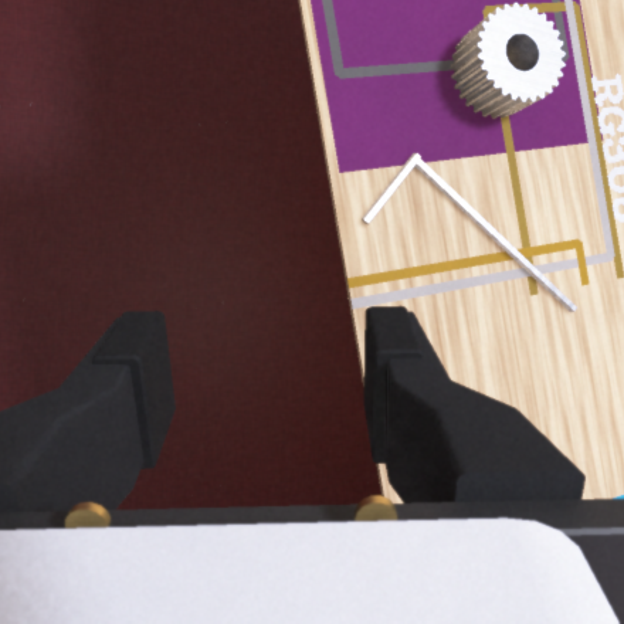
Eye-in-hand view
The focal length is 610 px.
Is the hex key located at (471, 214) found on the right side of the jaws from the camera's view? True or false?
True
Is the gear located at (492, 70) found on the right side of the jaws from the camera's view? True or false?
True
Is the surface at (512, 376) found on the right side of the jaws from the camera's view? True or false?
True
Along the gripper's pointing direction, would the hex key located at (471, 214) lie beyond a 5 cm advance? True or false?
True
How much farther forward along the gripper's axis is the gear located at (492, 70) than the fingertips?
Around 8.3 cm forward.
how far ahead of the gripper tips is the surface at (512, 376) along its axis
The surface at (512, 376): 6.3 cm.
